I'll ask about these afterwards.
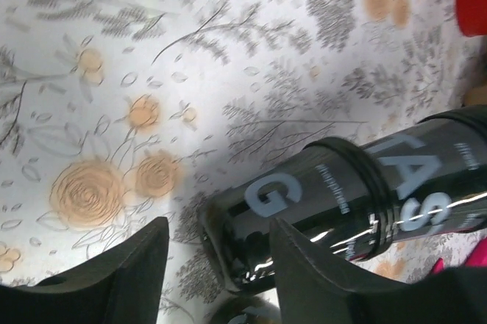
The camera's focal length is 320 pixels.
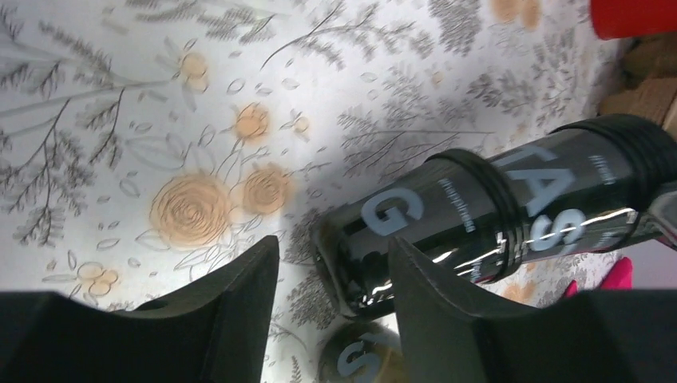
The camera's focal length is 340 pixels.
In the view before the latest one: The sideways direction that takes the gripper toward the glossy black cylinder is right.
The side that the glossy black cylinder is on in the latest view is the right.
